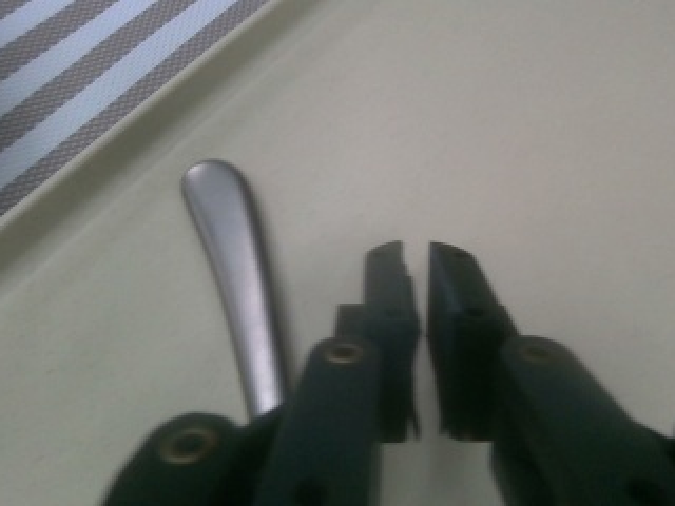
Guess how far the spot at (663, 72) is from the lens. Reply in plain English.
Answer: The range from the camera to the spot at (663, 72) is 6.1 inches.
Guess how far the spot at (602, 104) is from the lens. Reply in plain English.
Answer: The range from the camera to the spot at (602, 104) is 5.9 inches.
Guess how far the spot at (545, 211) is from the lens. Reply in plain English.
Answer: The range from the camera to the spot at (545, 211) is 5.3 inches.
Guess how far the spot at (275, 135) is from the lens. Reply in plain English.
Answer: The range from the camera to the spot at (275, 135) is 5.7 inches.
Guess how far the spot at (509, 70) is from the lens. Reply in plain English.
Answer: The range from the camera to the spot at (509, 70) is 6.1 inches.
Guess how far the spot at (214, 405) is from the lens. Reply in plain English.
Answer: The range from the camera to the spot at (214, 405) is 4.5 inches.
